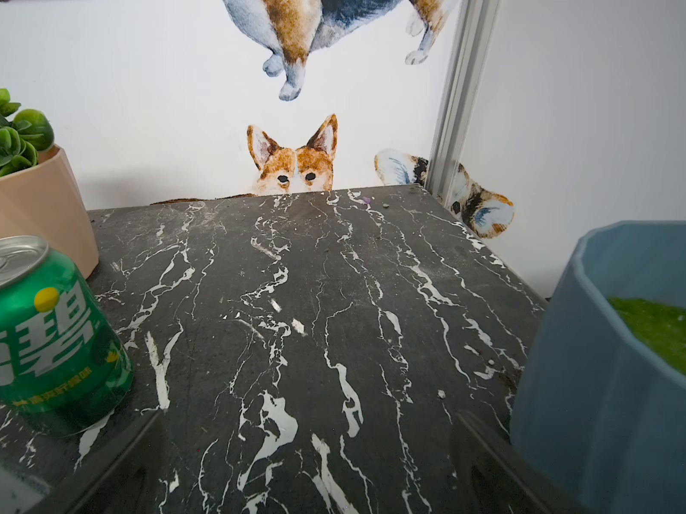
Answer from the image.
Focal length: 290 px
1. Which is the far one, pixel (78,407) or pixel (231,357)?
pixel (231,357)
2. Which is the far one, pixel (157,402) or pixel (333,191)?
pixel (333,191)
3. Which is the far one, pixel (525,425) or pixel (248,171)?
pixel (248,171)
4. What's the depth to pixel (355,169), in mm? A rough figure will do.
about 511 mm
